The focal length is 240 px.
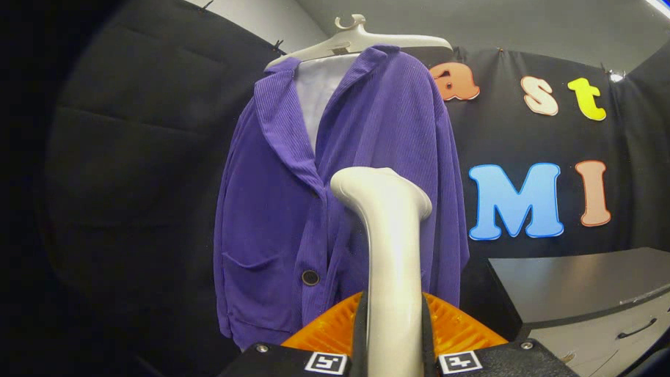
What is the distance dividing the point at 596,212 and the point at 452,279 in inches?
31.41

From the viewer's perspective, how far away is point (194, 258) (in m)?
0.75

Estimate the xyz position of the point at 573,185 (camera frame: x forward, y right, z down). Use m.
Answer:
(0.535, 0.824, -0.016)

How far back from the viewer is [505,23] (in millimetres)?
1504

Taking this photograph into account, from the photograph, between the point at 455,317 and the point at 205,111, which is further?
the point at 205,111

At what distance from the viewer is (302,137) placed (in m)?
0.33

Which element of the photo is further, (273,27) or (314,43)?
(314,43)

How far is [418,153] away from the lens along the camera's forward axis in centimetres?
27.7

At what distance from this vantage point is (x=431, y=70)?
0.91 metres

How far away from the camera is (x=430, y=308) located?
0.349 feet

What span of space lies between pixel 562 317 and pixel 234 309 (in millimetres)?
444

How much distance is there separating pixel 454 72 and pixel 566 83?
0.55 metres

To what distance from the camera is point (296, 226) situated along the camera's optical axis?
0.31 metres

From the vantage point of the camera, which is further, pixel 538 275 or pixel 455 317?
pixel 538 275

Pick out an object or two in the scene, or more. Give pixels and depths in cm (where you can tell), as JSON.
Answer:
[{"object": "purple ribbed cardigan", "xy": [282, 210], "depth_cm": 32.0}, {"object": "dark button", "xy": [310, 277], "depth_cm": 26.5}, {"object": "cream garment steamer", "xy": [389, 261], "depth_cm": 12.4}, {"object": "pale hanger", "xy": [356, 42]}, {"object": "cabinet", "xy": [598, 298]}]

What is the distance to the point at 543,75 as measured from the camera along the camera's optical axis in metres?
0.65

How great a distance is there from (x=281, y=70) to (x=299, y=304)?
0.42 metres

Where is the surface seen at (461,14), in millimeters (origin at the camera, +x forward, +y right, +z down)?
(1633, 1171, -2185)
